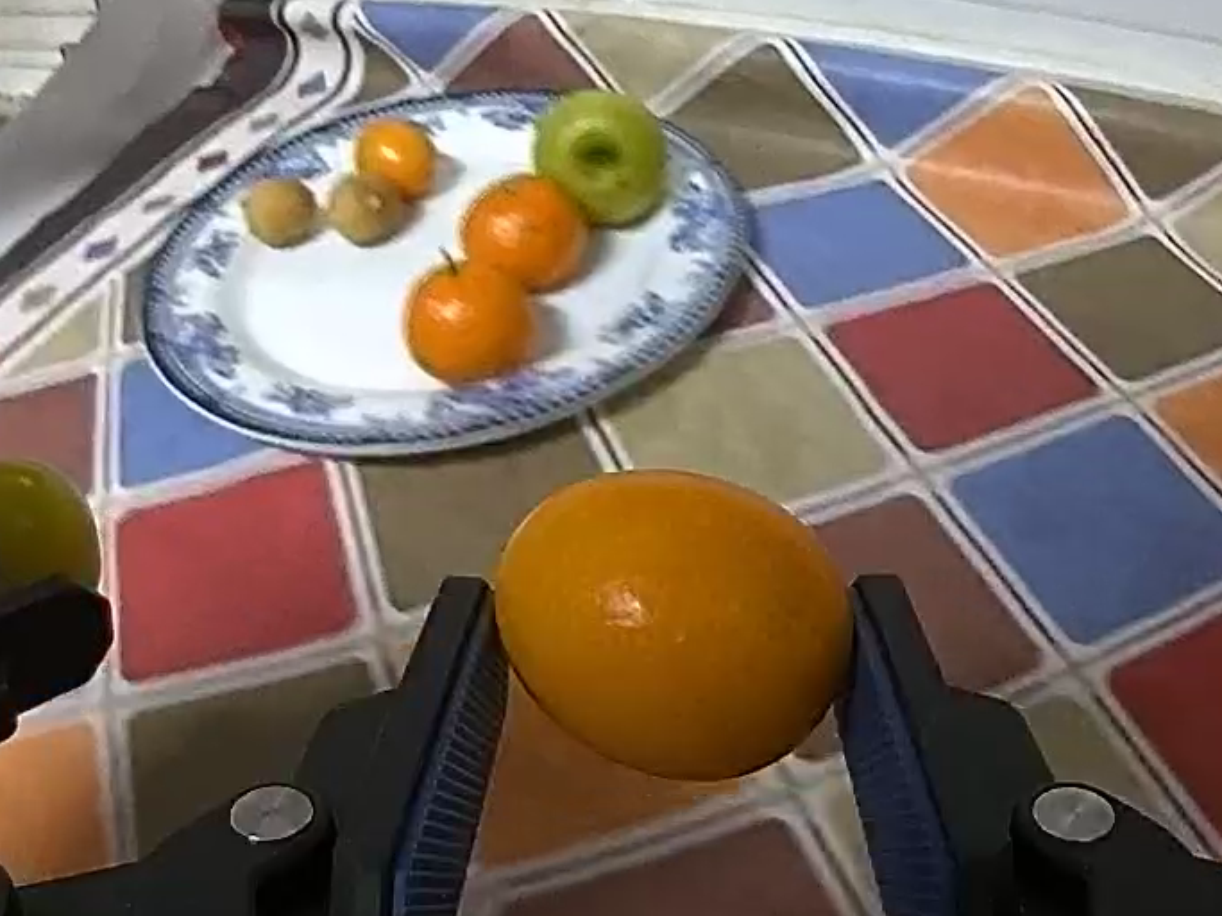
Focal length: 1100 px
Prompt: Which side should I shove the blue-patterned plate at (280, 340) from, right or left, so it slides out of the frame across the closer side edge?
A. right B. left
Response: A

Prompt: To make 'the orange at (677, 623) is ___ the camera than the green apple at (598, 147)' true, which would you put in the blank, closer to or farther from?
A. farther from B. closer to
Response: B

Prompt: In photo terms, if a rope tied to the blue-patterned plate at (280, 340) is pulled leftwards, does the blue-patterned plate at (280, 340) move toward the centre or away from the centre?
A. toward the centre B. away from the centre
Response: B

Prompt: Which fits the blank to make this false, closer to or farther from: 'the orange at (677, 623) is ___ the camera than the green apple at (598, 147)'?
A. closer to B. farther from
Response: B

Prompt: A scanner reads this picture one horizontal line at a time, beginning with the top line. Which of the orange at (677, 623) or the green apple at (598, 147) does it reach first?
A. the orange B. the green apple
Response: B

